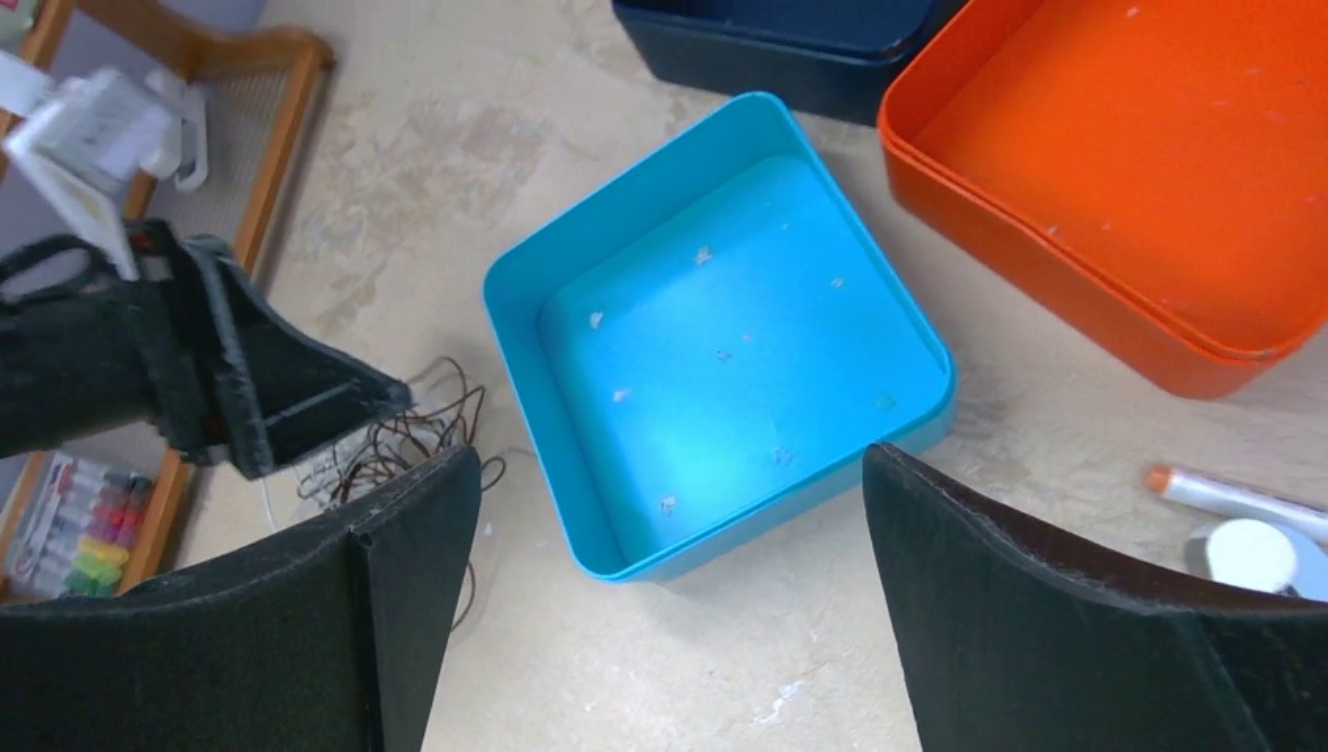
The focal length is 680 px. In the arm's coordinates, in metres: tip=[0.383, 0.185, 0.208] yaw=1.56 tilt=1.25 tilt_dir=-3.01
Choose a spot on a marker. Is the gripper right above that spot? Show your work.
Marker: pixel (1237, 495)
Going straight down, the gripper lands at: (832, 543)
Offset right in the image ≈ 0.157 m
Offset up in the image ≈ 0.010 m
Image right, in the arm's axes = (cos(yaw), sin(yaw)) = (cos(1.56), sin(1.56)) = (0.011, 1.000)
Image up, in the arm's axes = (-sin(yaw), cos(yaw)) = (-1.000, 0.011)
Move = offset right * image right + offset up * image up = 0.157 * (0.011, 1.000) + 0.010 * (-1.000, 0.011) = (-0.008, 0.157) m
Goal = tip + move = (0.383, 0.185) + (-0.008, 0.157) = (0.375, 0.342) m
Length of the move = sqrt((-0.008)^2 + 0.157^2) = 0.157 m
Lined up (within 0.02 m)? 0.157 >= 0.02, so no
